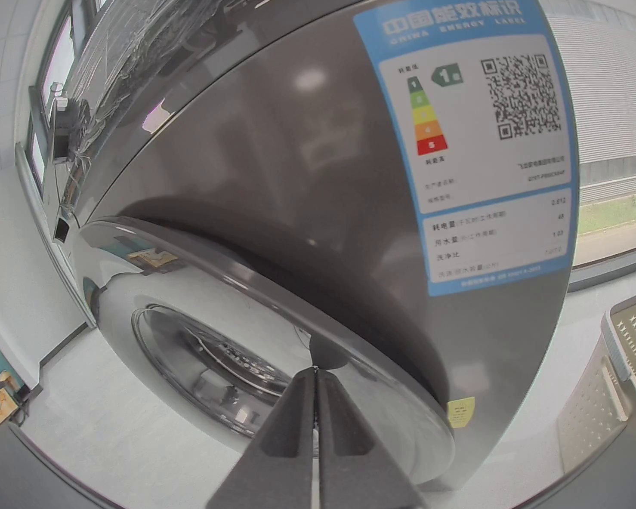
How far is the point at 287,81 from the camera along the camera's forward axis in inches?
2.49

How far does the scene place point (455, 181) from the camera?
0.067 metres

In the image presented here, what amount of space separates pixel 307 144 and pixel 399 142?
0.104 feet

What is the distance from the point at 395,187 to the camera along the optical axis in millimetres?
74

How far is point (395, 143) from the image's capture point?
0.067m

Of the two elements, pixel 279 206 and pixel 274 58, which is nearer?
pixel 274 58

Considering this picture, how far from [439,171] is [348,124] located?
0.112 feet

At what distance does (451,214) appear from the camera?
0.238ft

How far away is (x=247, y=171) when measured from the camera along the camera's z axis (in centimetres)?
8.5

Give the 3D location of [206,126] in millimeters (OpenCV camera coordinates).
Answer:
(-46, -54, 79)

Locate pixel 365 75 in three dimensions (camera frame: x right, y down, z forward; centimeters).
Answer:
(1.6, -5.7, 5.8)

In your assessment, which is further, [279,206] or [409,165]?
[279,206]

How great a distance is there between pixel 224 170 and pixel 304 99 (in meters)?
0.045

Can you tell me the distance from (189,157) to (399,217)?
94mm

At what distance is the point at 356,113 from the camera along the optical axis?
0.213ft

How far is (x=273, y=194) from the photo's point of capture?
0.088 m

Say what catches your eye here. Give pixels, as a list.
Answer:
- blue label [481, 137]
